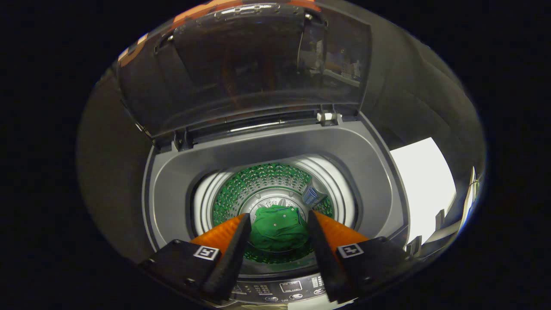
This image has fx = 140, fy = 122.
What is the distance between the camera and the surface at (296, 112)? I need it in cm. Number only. 21.0
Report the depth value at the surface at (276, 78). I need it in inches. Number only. 6.2
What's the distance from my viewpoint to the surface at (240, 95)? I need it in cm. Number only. 17.0
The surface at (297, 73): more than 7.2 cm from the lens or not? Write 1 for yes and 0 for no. 1
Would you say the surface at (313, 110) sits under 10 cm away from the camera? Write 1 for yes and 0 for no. 0
